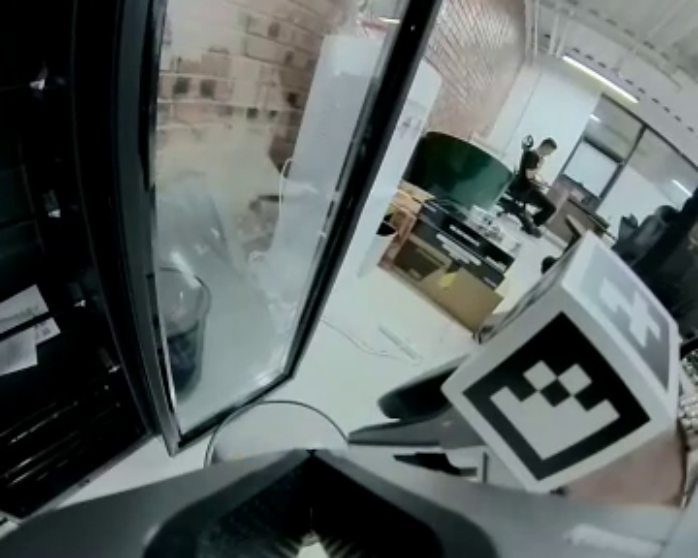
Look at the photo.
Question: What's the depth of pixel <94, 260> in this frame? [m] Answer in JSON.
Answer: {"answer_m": 0.238}

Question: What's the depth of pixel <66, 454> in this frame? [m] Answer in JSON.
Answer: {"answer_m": 0.348}

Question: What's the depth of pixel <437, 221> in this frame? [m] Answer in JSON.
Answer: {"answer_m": 1.293}

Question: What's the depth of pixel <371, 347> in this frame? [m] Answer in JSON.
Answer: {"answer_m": 1.000}

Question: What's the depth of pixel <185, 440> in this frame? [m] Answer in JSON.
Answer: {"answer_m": 0.503}

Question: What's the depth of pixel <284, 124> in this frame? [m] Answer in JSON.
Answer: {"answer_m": 0.326}

